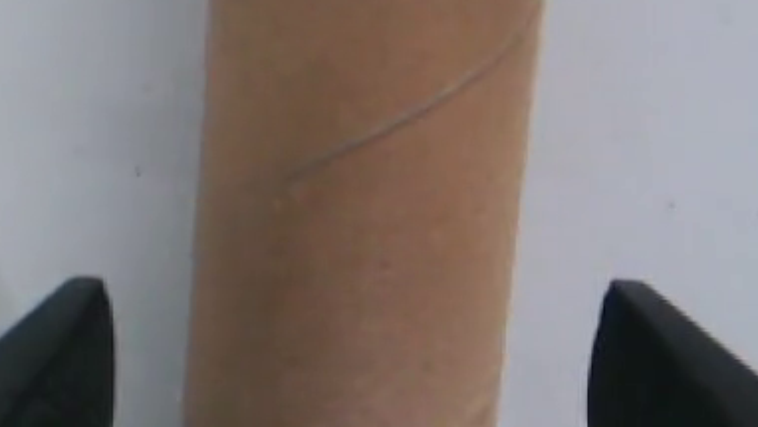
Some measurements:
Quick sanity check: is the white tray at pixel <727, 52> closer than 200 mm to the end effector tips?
Yes.
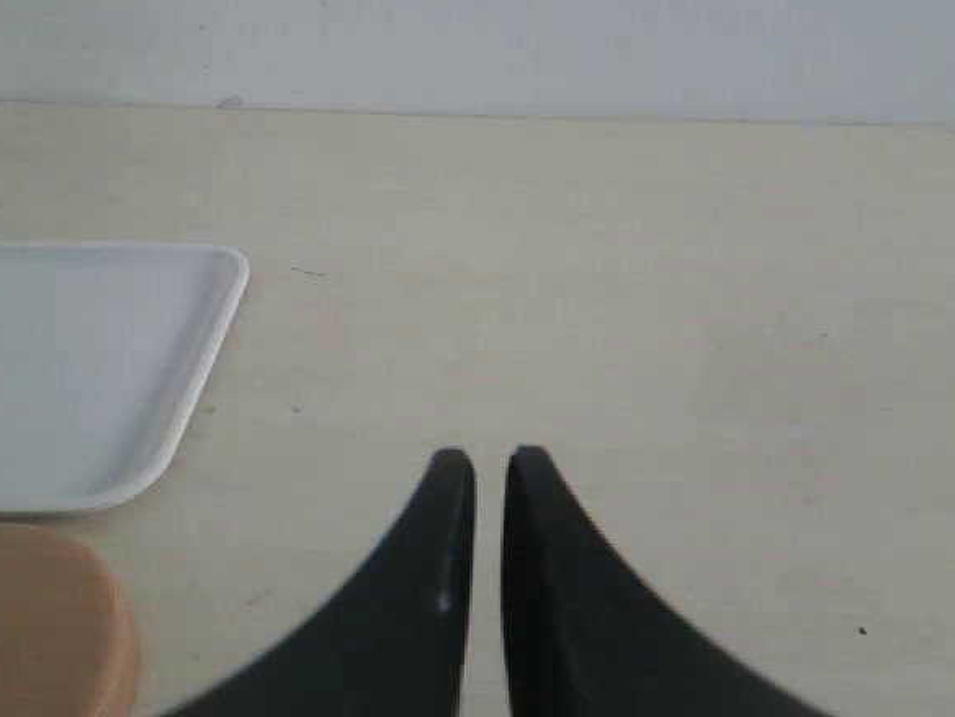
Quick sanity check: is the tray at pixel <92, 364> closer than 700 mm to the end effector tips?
Yes.
